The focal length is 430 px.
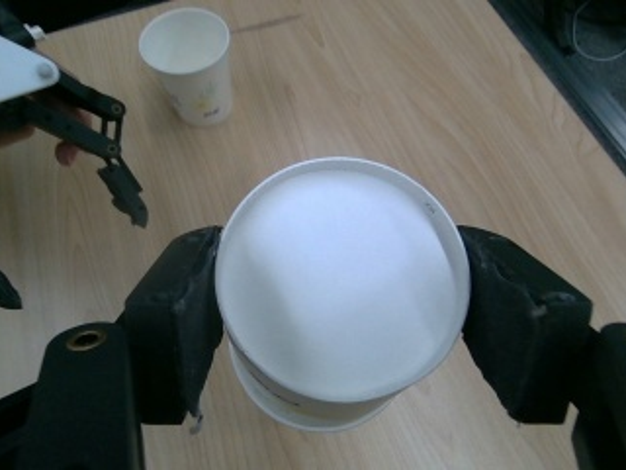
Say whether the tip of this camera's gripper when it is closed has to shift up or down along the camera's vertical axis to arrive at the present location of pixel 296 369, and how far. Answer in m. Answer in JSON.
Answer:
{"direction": "down", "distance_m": 0.019}

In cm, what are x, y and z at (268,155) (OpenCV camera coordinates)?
(-4.1, -7.3, 39.0)

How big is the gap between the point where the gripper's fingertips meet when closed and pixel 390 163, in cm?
29.1

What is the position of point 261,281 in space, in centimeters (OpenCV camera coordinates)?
(-1.1, 1.0, 8.9)

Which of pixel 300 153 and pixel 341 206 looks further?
pixel 300 153

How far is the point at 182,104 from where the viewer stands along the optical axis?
369mm

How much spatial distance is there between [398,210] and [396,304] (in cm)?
2.2

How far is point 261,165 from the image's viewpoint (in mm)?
386

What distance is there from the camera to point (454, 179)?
382 millimetres

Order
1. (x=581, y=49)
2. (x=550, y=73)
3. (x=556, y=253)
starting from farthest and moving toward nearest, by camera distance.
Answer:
(x=581, y=49), (x=550, y=73), (x=556, y=253)

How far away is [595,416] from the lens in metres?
0.068

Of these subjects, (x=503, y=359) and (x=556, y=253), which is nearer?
(x=503, y=359)

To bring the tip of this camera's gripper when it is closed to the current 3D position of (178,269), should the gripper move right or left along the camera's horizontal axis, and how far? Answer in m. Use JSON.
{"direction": "left", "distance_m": 0.031}

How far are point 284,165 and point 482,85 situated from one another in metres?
0.215

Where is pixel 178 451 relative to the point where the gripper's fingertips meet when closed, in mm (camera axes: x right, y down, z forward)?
(-100, 145, 182)

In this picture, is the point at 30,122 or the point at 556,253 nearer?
the point at 30,122

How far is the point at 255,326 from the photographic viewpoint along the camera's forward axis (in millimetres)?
85

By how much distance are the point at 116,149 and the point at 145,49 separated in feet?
0.487

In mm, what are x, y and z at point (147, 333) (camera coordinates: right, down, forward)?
(-27, 16, 68)

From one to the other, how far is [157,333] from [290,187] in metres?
0.046

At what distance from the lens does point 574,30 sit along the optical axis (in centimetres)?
133.4

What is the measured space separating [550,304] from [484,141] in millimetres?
363

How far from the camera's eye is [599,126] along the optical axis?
1.398ft

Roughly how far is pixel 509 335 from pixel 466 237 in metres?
0.024

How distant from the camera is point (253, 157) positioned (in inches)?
15.31

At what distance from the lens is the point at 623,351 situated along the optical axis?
65mm

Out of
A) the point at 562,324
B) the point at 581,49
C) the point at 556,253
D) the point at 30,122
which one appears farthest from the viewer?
the point at 581,49
